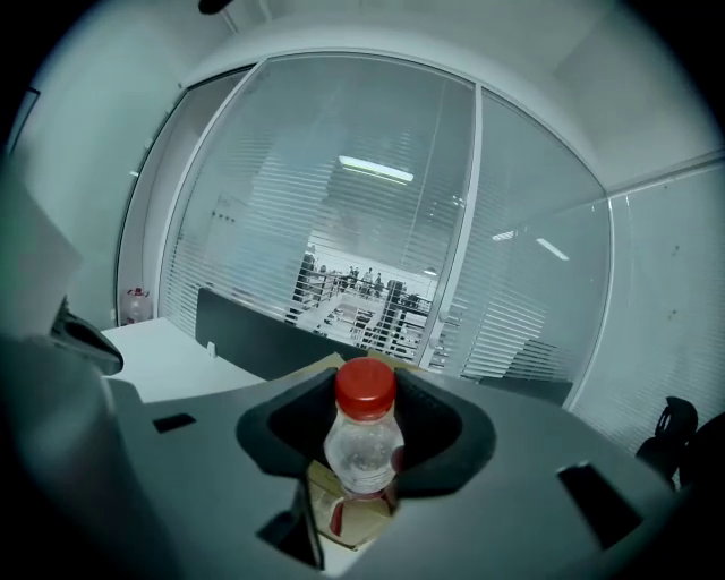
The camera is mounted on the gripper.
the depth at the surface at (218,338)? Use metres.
0.518
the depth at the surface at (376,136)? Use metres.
0.523
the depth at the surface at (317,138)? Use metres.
0.528
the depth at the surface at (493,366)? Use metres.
0.533
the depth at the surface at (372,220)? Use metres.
0.547
